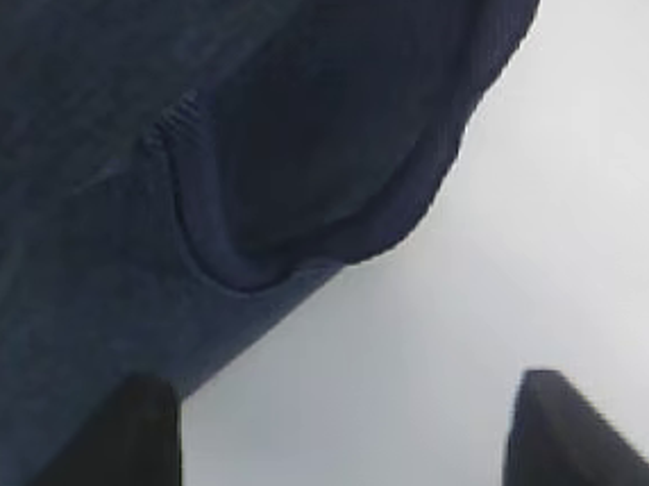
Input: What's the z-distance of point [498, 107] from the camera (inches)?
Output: About 19.6 in.
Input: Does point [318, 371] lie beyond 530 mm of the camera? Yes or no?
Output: No
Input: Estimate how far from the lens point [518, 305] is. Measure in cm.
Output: Close to 46.0 cm.
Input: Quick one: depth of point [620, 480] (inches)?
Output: Point [620, 480] sits about 3.8 in away.
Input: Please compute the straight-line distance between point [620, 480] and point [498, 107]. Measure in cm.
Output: Straight line: 41.4 cm.
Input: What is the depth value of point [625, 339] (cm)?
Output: It's about 46.6 cm away.
